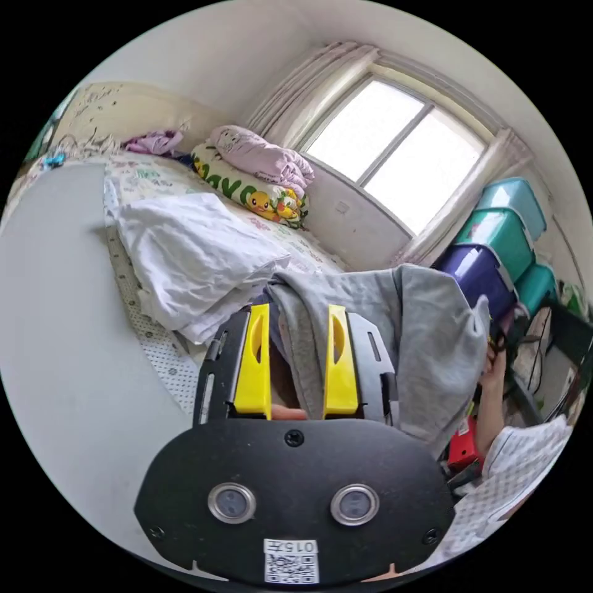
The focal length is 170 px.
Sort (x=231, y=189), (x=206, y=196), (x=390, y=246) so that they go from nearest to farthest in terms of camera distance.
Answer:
(x=206, y=196) < (x=231, y=189) < (x=390, y=246)

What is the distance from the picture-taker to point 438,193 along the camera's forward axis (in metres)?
1.304

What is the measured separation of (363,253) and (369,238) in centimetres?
17.4

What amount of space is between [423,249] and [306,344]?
1.595m

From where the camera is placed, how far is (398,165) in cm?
138.4

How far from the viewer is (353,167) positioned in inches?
62.92

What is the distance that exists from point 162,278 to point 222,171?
4.455 feet

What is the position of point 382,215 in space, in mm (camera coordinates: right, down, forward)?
(836, -868, 1511)

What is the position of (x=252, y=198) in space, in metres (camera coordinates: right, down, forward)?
(-0.324, -0.720, 1.061)

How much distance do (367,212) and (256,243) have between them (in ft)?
5.253

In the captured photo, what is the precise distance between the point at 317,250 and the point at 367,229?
62.1 centimetres

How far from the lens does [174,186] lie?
702mm

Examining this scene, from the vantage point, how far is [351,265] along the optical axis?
178.6 centimetres

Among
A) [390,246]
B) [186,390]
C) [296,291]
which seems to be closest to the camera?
[186,390]

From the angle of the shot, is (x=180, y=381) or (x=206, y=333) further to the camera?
(x=206, y=333)

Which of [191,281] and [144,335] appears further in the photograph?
[191,281]

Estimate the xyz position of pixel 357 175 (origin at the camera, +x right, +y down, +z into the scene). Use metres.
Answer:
(0.668, -1.447, 1.619)

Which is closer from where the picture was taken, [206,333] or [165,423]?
[165,423]

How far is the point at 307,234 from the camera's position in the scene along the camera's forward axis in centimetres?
171.2

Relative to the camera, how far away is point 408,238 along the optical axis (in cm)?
147.8

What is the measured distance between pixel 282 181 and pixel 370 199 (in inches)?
37.56

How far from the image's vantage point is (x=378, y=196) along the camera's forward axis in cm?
159.8

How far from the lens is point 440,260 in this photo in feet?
3.985
